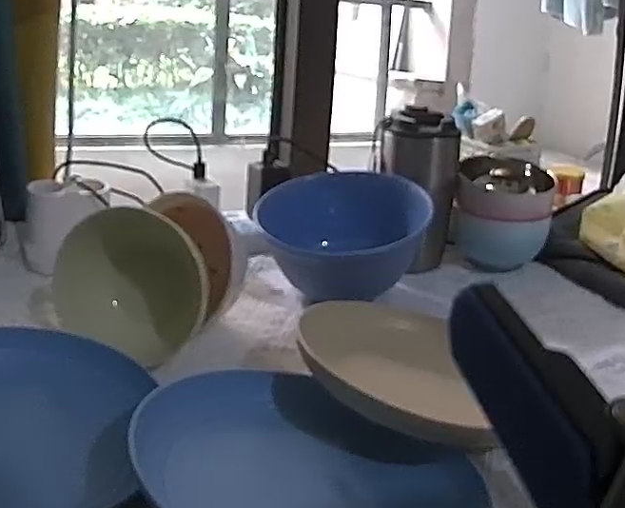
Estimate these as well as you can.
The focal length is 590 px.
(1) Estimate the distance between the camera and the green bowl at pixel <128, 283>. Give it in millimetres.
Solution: 461
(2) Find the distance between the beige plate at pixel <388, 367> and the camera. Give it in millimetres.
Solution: 428
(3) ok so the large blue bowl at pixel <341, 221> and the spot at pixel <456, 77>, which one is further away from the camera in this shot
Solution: spot at pixel <456, 77>
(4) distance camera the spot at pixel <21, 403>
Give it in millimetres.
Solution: 339
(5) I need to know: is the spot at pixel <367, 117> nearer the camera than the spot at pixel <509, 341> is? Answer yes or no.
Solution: no
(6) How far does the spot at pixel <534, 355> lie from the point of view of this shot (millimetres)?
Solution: 98
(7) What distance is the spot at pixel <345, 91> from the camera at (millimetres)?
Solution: 2492
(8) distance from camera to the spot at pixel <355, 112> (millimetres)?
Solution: 2544
